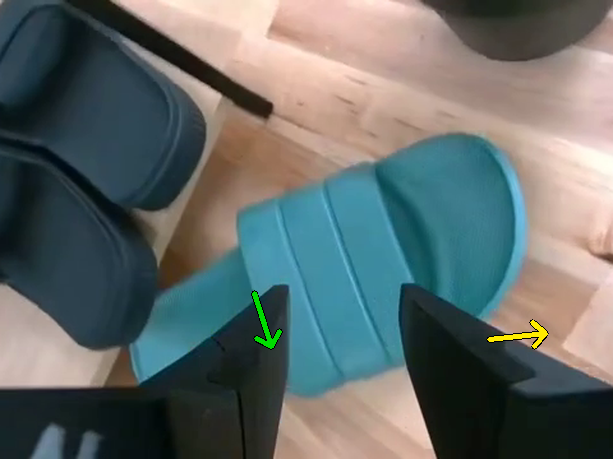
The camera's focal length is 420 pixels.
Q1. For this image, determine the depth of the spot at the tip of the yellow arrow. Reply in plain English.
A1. The camera is separated from the spot at the tip of the yellow arrow by 19.9 cm.

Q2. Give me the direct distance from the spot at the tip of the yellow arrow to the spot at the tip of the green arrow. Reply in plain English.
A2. The 3D distance between the spot at the tip of the yellow arrow and the spot at the tip of the green arrow comes to 17.6 cm.

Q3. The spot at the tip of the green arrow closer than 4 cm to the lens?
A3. no

